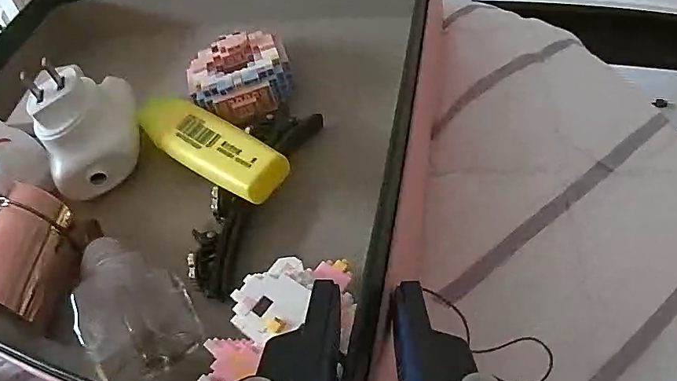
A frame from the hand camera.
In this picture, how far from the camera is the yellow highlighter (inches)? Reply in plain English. Around 7.3 in.
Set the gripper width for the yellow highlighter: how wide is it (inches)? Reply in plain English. It measures about 0.9 in.
